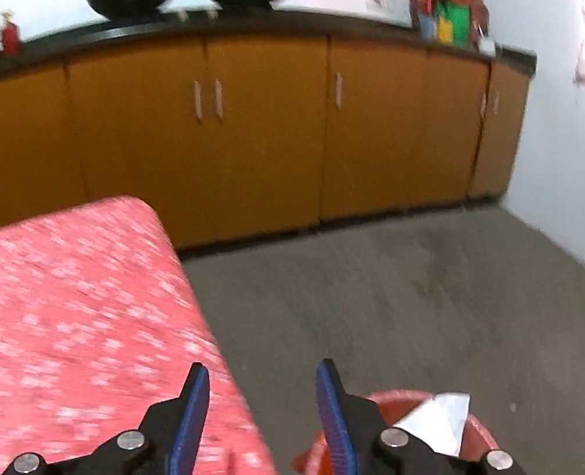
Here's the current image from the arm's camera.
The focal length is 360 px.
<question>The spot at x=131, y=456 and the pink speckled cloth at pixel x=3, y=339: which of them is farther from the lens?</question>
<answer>The pink speckled cloth at pixel x=3, y=339</answer>
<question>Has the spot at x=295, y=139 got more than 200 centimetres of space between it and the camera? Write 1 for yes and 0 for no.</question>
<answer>0</answer>
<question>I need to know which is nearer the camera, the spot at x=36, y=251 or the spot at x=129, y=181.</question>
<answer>The spot at x=36, y=251</answer>
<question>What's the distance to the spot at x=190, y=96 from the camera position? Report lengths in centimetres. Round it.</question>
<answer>~91 centimetres</answer>
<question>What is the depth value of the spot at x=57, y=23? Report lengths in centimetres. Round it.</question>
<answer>~101 centimetres</answer>
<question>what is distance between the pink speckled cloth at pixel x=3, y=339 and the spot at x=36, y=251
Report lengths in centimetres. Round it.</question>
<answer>~14 centimetres</answer>
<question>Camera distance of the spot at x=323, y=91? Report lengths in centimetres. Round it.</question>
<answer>~106 centimetres</answer>
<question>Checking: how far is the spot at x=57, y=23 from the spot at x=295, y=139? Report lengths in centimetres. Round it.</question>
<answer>~108 centimetres</answer>
